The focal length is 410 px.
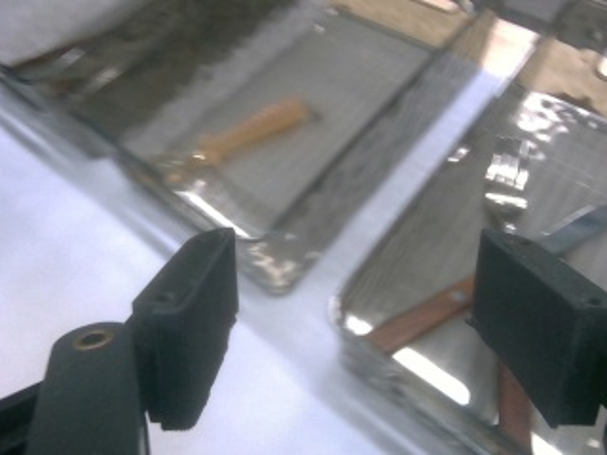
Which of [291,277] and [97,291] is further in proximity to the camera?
[97,291]

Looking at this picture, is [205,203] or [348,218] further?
[205,203]

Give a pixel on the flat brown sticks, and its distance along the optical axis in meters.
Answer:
[420,321], 0.227 meters

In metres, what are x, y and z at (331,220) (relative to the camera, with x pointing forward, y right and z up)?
(0.243, 0.016, 0.004)

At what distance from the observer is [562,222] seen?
0.259 meters

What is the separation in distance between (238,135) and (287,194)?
62 millimetres

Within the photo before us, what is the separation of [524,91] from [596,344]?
287 mm

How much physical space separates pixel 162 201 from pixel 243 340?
0.099 m

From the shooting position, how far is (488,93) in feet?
1.050

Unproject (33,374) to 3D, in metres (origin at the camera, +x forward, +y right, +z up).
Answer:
(0.241, -0.155, -0.085)

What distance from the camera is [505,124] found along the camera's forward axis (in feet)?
0.966

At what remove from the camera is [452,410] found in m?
0.151

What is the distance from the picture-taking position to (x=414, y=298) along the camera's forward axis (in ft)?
0.789

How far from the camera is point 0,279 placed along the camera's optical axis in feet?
0.898

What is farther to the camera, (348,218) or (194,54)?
(194,54)

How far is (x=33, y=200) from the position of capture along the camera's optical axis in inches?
11.98

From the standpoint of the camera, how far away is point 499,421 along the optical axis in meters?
0.201

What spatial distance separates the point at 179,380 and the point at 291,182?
0.229 m
